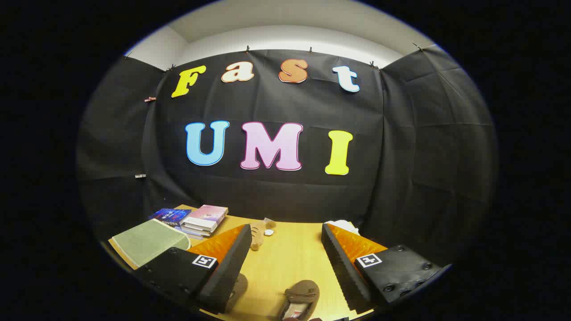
depth of the spot at pixel <214, 195> (centimetres): 86.3
the spot at pixel <200, 72> → the spot at pixel <309, 130> length (centimetres): 102.7
Euclidean distance the spot at pixel <187, 108> to the spot at pixel <173, 114> (centimetres): 15.5
the spot at pixel <187, 108> camera distance (centimetres): 79.1
distance camera to the spot at pixel <309, 130> (centimetres): 84.7
the spot at pixel <237, 108> distance from viewpoint (centimetres): 81.0
